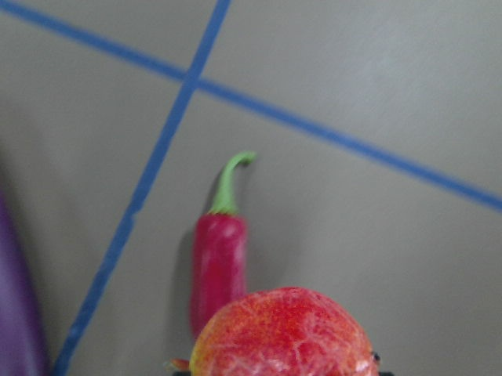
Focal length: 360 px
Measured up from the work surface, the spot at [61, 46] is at 0mm.
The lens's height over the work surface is 256mm.
